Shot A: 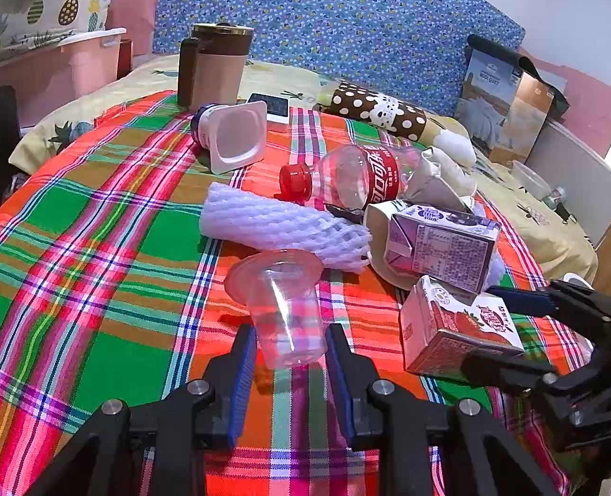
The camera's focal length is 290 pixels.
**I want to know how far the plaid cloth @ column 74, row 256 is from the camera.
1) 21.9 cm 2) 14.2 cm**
2) 14.2 cm

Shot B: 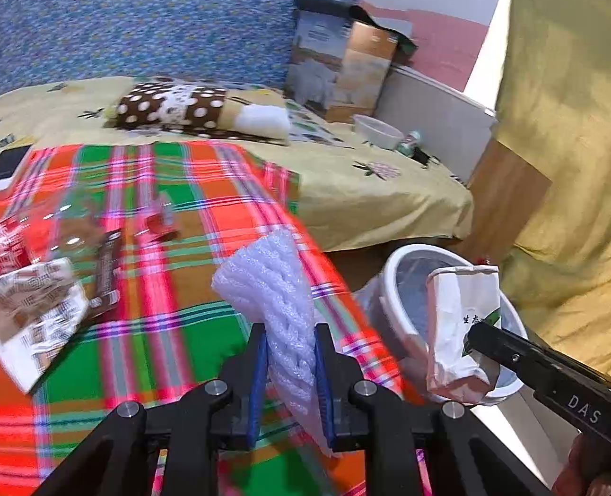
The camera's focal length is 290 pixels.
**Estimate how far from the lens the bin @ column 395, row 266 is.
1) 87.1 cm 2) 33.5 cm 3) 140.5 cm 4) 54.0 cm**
2) 33.5 cm

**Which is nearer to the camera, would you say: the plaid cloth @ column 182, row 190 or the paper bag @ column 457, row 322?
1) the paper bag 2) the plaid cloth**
1) the paper bag

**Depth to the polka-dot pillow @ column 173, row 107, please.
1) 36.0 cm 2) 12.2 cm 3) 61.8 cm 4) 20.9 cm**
3) 61.8 cm

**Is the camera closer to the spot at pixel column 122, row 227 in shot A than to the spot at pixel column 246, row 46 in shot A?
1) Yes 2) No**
1) Yes

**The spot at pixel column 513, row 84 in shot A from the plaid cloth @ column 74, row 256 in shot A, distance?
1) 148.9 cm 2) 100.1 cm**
1) 148.9 cm

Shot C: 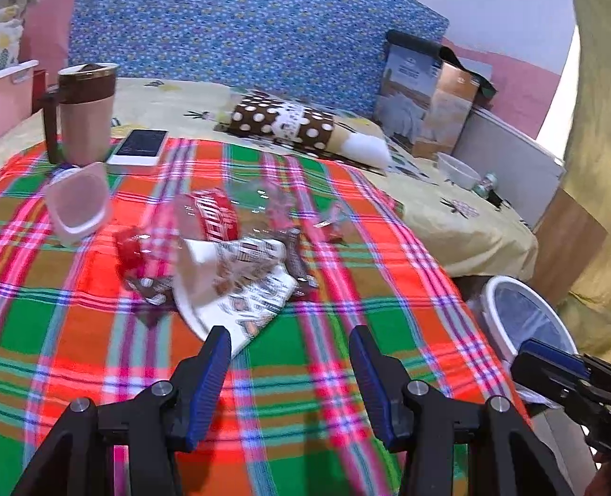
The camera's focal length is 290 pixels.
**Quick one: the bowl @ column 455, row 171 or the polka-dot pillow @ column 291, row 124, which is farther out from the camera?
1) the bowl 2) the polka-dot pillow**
1) the bowl

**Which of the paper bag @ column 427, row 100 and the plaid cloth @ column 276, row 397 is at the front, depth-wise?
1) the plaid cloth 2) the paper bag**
1) the plaid cloth

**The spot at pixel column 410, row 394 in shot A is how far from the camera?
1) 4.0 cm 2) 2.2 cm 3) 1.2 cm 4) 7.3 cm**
4) 7.3 cm

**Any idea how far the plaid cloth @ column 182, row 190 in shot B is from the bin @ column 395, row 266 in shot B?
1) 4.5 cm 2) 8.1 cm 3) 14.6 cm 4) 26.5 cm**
4) 26.5 cm

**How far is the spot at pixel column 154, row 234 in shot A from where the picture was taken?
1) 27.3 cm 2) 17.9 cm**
2) 17.9 cm

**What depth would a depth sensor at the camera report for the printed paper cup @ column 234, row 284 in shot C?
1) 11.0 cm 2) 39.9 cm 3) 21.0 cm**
3) 21.0 cm

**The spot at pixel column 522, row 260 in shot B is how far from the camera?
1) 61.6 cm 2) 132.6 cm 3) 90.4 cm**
3) 90.4 cm

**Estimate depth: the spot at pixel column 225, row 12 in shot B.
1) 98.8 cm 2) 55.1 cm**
1) 98.8 cm

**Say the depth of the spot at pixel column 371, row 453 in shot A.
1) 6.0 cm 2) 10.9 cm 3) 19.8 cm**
2) 10.9 cm

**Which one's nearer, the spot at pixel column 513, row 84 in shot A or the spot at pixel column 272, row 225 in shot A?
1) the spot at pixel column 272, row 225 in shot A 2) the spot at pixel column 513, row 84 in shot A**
1) the spot at pixel column 272, row 225 in shot A

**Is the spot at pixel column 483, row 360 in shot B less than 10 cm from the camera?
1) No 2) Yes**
1) No

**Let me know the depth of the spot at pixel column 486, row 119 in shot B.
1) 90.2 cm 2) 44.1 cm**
1) 90.2 cm

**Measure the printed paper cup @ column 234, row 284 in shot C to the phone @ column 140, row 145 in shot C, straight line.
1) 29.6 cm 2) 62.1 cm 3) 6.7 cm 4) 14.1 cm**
1) 29.6 cm

